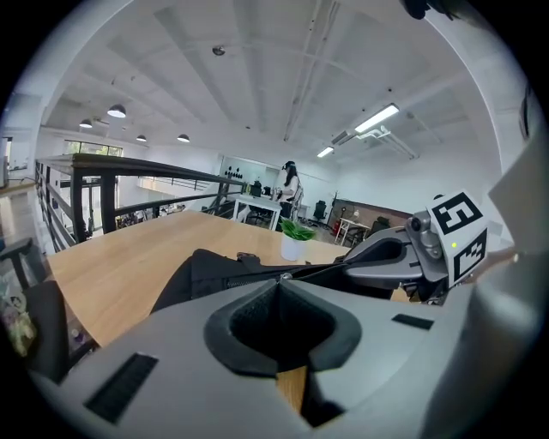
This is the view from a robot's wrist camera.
[request] which one is more distant pixel (x=361, y=126) or pixel (x=298, y=130)
[reply] pixel (x=298, y=130)
[request] What's the camera depth reading for pixel (x=199, y=129)? (Unit: metres)
[reply] 4.81
[request] Depth to pixel (x=341, y=188), please. (Unit: metres)
[reply] 4.94
[request] What's the camera depth reading for pixel (x=294, y=200)? (Unit: metres)
[reply] 2.44
[request] Using depth, how far is pixel (x=199, y=129) from pixel (x=294, y=200)? (Unit: metres)
[reply] 5.91
[request] distance camera pixel (x=214, y=151)
(Unit: metres)
[reply] 5.28
[request] How far is pixel (x=250, y=123) from where the picture was taken? (Unit: metres)
[reply] 4.68
[request] How far from pixel (x=341, y=188) is pixel (x=361, y=126)? (Unit: metres)
[reply] 3.12
